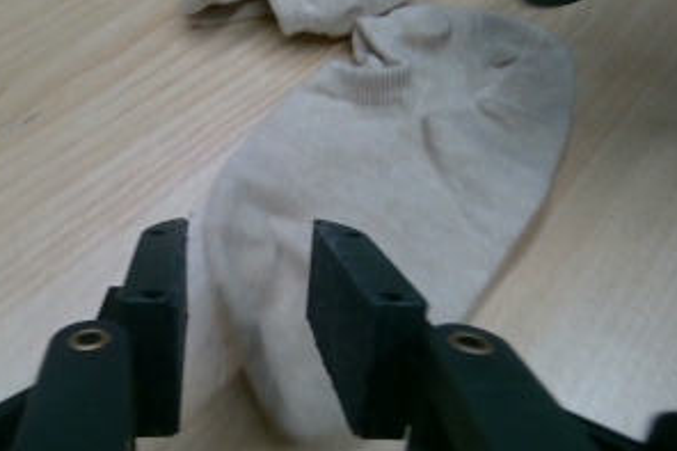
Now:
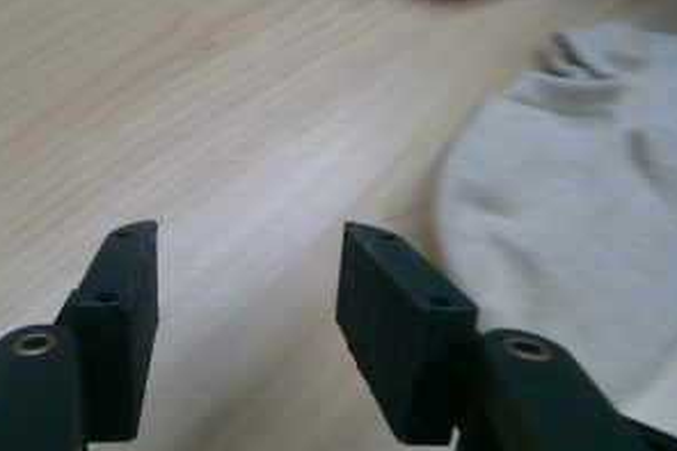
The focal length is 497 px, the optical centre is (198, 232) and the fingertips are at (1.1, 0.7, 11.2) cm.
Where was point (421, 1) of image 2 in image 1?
[280, 50]
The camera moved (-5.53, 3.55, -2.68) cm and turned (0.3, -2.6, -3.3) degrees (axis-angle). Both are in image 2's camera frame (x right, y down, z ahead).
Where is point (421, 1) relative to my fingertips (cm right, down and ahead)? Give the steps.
Same point in image 1: (280, 50)
Lens distortion: small
Without the rotation = (280, 50) rotated by (-0.3, 2.6, 3.3) degrees = (314, 57)
Disparity in x = 314 - 421 = -107 px
Pixels from centre = 314 - 198 = 116 px
Depth = (focal length · move right - pixels from centre · move ahead) / disparity = (497 · (-5.53) - 116 · (-2.68)) / (-107) = (-2748.41 - (-310.88)) / (-107) = -2437.53 / (-107) = 22.8 cm
Right of the camera = (x - centre x) · depth / focal length = (421 - 198) · 22.8 / 497 = 10.2 cm
Down from the camera = (y - centre y) · depth / focal length = (1 - 232) · 22.8 / 497 = -10.6 cm
Offset = (right, down, depth) - fingertips = (10.2, -10.6, 22.8) - (1.1, 0.7, 11.2) = (9.1, -11.3, 11.6) cm
If I closed now, would that point be between the fingertips? no
